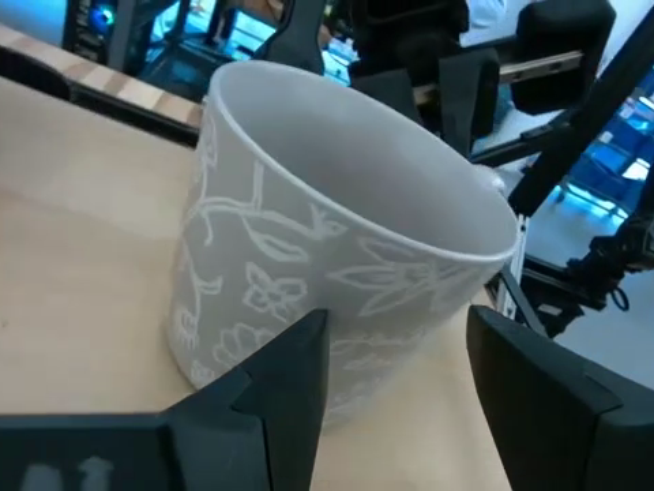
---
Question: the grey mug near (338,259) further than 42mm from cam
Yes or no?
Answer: Yes.

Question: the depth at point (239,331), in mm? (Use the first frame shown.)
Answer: Approx. 122mm.

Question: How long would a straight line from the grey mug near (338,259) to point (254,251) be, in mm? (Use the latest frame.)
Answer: Approx. 21mm.

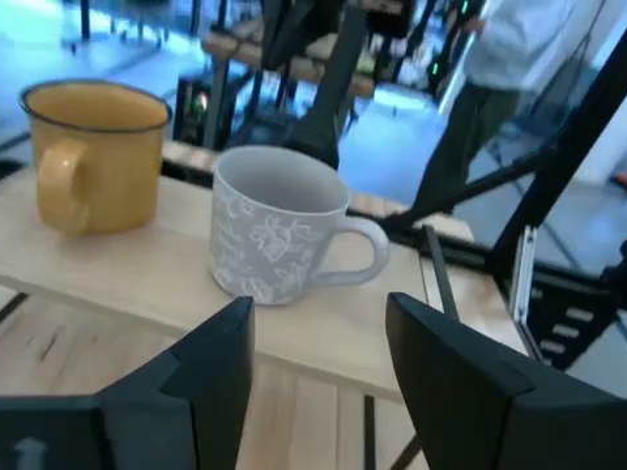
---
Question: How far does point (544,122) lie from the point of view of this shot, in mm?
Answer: Approx. 4331mm.

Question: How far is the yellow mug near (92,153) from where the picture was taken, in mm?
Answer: Approx. 288mm.

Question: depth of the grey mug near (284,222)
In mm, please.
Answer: Approx. 272mm.

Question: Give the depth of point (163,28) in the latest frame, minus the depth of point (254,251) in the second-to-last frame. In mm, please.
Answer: 3994mm.

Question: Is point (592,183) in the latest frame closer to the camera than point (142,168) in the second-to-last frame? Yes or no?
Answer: No.

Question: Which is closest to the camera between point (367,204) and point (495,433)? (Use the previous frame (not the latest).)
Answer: Point (495,433).

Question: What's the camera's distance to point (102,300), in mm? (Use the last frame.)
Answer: Approx. 282mm.

